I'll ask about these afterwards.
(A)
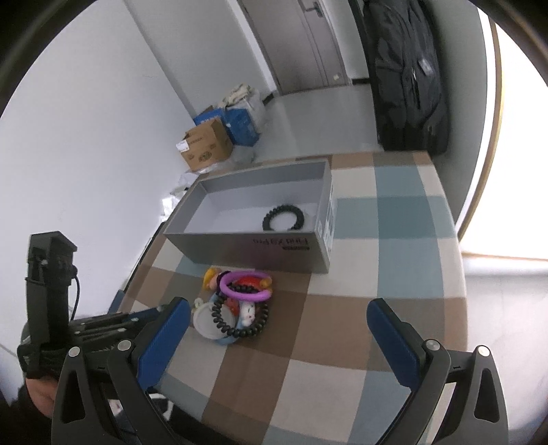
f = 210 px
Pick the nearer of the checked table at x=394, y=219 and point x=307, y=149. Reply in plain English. Measured from the camera, the closer of the checked table at x=394, y=219 and point x=307, y=149 is the checked table at x=394, y=219.
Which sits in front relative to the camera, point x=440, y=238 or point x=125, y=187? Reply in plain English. For point x=440, y=238 versus point x=125, y=187, closer to the camera is point x=440, y=238.
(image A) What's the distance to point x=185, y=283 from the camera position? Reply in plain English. From the lens, point x=185, y=283 is about 0.246 m away.
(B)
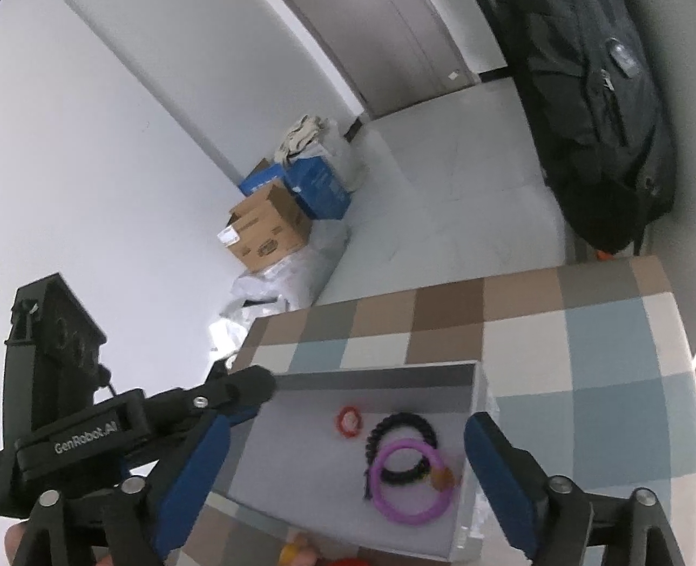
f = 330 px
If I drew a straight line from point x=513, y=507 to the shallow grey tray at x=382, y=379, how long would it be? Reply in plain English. The distance of point x=513, y=507 from the shallow grey tray at x=382, y=379 is about 0.128 m.
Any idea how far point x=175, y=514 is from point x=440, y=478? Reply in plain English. Point x=175, y=514 and point x=440, y=478 sit about 0.154 m from each other.
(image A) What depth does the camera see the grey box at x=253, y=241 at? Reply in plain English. The z-distance from the camera to the grey box at x=253, y=241 is 0.178 m.
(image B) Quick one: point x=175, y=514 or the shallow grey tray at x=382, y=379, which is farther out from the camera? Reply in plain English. Given the shallow grey tray at x=382, y=379 and point x=175, y=514, the farther one from the lens is the shallow grey tray at x=382, y=379.
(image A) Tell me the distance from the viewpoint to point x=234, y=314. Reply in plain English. The photo places point x=234, y=314 at a depth of 0.195 m.
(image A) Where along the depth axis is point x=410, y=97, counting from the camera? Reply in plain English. The distance between the camera and point x=410, y=97 comes out to 0.278 m.
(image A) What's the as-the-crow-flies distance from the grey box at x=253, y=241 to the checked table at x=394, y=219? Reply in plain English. The segment joining the grey box at x=253, y=241 and the checked table at x=394, y=219 has a length of 0.147 m.
